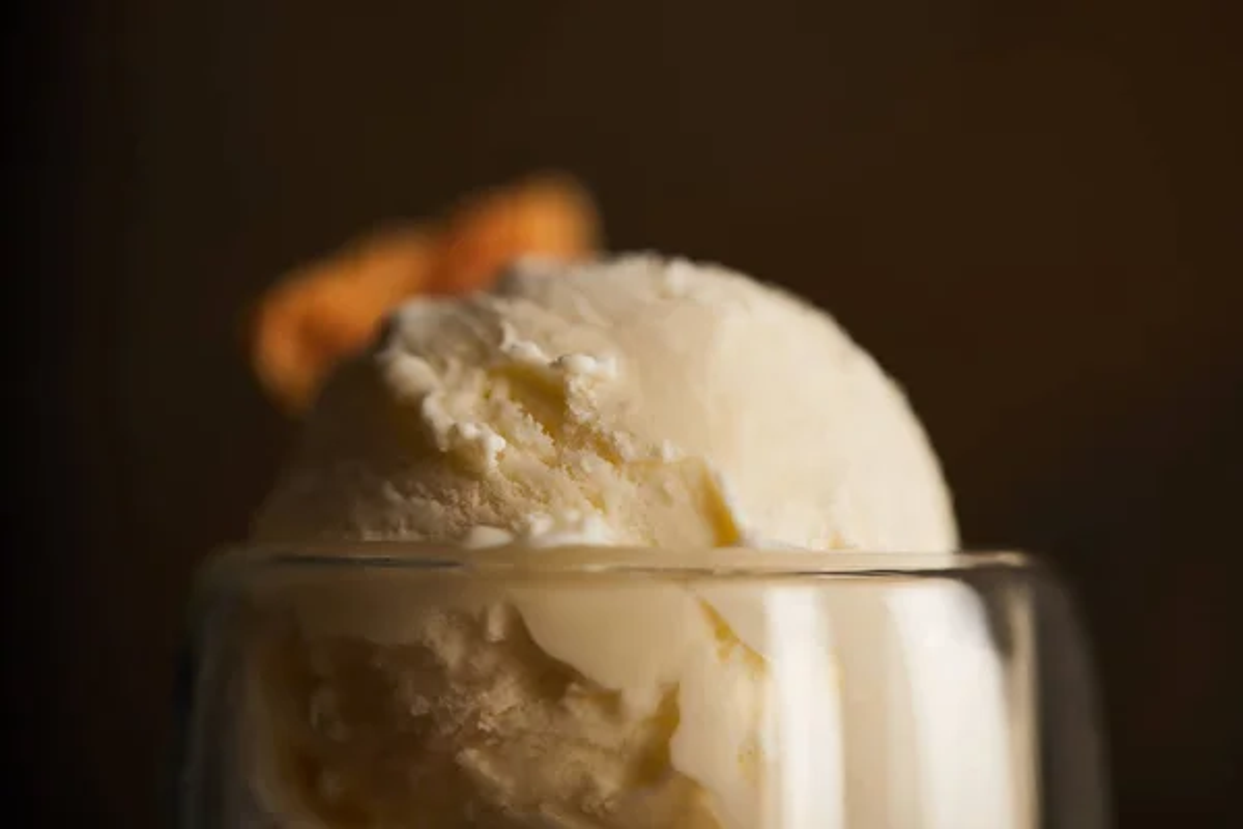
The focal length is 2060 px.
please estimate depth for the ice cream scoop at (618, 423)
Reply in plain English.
Relative to the camera, the ice cream scoop at (618, 423) sits at a depth of 17.7 centimeters.
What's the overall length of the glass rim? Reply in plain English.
The overall length of the glass rim works out to 6.3 centimeters.
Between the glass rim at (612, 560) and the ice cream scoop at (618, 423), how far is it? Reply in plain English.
The ice cream scoop at (618, 423) and the glass rim at (612, 560) sit about 2.4 centimeters from each other.
